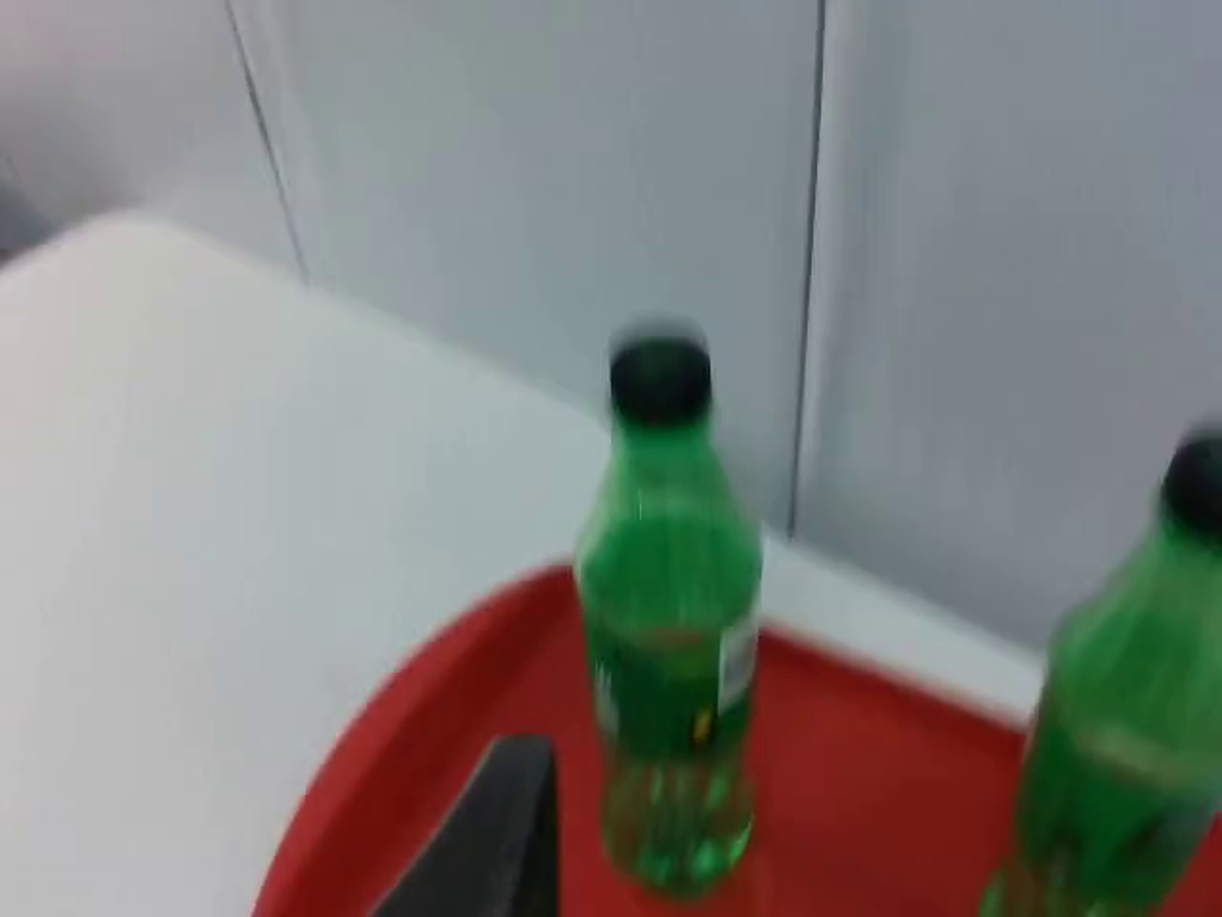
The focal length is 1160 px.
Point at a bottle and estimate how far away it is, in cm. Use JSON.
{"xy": [669, 553], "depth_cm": 36.6}
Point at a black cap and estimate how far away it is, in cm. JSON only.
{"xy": [659, 371], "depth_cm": 34.1}
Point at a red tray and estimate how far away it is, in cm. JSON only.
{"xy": [884, 778], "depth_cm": 52.4}
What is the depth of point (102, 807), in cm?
53.9
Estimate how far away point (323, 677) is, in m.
0.591
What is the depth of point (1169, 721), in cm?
32.0
